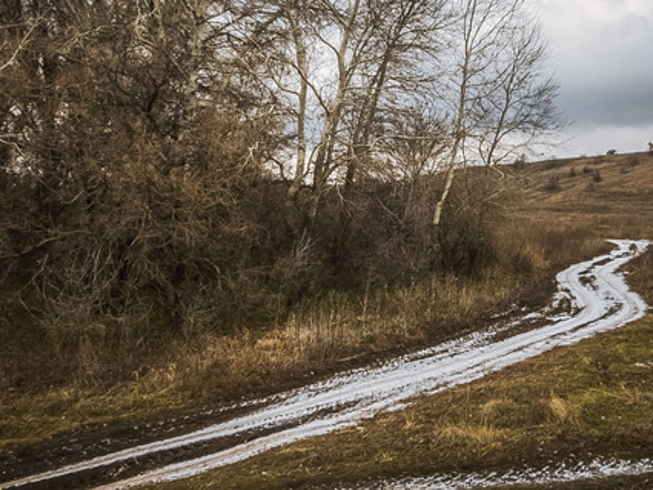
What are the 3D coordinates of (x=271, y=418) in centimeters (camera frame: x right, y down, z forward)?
(-75, 220, 772)

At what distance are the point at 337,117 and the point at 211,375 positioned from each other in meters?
7.67

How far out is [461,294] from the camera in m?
15.1

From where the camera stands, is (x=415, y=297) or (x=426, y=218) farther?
(x=426, y=218)

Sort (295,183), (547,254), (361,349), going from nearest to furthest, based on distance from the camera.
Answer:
(361,349)
(295,183)
(547,254)

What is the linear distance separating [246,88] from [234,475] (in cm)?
836

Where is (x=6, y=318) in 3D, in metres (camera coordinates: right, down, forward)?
(-5.87, 1.22, 10.23)

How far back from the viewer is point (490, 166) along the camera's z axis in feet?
57.1

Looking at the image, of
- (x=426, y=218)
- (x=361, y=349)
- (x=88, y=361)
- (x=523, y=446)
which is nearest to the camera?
(x=523, y=446)

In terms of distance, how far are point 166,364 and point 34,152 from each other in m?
4.71

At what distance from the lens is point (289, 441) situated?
274 inches

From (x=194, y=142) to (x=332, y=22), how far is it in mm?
5969

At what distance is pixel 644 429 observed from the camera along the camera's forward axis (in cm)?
717

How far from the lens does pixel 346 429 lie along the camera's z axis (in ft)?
23.9

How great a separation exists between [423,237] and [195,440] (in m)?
10.9

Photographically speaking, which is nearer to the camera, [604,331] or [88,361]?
[88,361]

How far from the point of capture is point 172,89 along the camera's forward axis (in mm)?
10576

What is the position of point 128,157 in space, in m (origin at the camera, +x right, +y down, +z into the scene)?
(-3.75, -1.74, 10.02)

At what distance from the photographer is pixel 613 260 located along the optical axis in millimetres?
24714

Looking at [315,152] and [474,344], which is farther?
[315,152]

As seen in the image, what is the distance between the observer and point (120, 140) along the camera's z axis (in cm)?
1000

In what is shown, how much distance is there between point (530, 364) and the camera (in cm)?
1000

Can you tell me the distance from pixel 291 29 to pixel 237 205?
5.22 m
